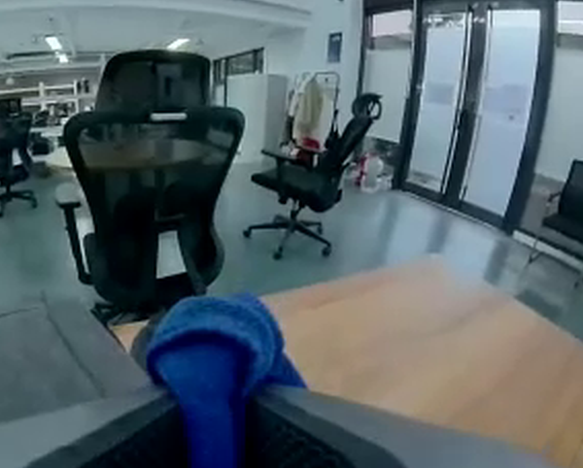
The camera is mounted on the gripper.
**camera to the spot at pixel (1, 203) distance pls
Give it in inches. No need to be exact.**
93 in

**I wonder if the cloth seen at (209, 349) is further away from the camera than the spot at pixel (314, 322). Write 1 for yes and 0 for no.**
0

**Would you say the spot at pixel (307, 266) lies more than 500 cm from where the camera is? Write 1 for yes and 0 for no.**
0

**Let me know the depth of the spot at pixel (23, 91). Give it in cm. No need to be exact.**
355 cm

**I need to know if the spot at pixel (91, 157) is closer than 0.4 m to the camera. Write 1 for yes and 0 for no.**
0

